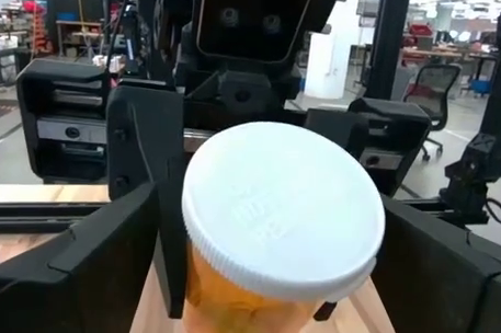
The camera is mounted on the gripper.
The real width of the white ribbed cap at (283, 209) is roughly 4.2 centimeters.
